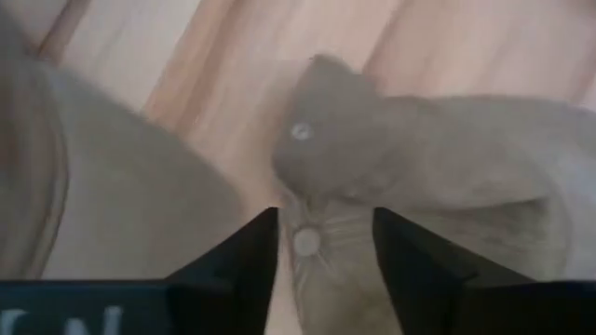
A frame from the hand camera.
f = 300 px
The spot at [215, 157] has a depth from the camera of 179 millimeters.
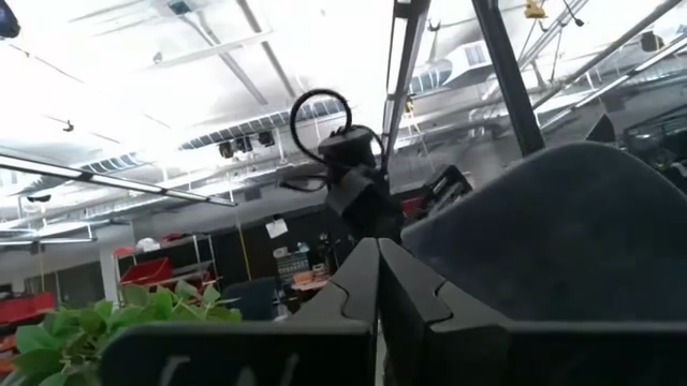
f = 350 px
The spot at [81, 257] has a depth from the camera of 4650 millimeters.
